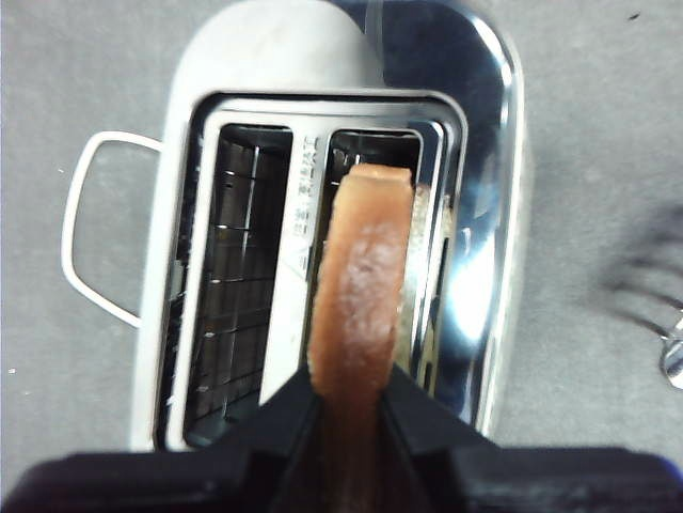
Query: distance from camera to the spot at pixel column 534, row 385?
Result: 13.1 in
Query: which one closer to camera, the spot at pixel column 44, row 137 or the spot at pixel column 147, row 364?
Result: the spot at pixel column 147, row 364
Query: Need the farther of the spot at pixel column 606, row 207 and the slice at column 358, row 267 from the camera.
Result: the spot at pixel column 606, row 207
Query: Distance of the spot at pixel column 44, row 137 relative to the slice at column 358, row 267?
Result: 21.8 in
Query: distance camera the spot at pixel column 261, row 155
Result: 9.4 in
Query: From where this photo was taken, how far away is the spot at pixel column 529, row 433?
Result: 13.1 in
